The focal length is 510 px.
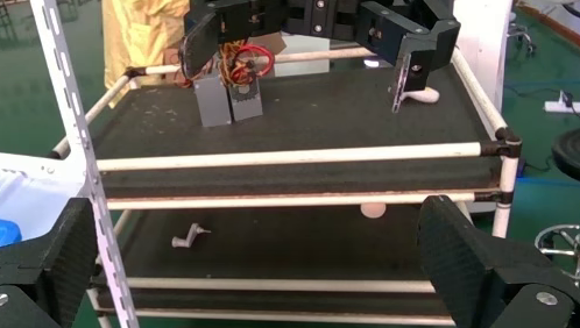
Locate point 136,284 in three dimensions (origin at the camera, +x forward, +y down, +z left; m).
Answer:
(1.426, 0.353, 0.449)

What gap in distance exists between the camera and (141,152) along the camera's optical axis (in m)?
1.347

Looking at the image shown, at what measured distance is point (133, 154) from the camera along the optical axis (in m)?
1.340

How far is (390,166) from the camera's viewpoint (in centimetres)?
114.6

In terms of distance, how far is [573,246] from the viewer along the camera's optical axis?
203.6 centimetres

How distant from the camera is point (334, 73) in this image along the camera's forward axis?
1.765 meters

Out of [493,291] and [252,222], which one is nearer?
[493,291]

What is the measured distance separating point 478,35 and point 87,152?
1.866 m

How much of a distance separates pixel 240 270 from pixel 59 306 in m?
1.396

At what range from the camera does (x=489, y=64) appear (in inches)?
84.95

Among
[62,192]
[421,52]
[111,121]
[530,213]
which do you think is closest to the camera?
[421,52]

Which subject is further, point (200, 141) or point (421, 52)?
point (200, 141)

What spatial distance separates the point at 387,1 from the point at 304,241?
132.2cm

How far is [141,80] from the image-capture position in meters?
1.839

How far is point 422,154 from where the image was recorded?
3.642ft

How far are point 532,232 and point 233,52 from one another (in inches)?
59.30

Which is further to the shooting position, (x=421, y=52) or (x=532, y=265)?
(x=421, y=52)

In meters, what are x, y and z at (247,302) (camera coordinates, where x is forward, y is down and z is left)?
(1.417, 0.395, 0.123)

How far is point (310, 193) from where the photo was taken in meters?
1.171

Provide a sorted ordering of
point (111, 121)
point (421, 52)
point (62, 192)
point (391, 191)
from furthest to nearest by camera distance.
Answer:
point (111, 121)
point (391, 191)
point (62, 192)
point (421, 52)

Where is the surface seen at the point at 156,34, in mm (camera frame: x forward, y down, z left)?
(1806, -469, 484)

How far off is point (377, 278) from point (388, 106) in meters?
0.480

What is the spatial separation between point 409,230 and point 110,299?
3.071 feet
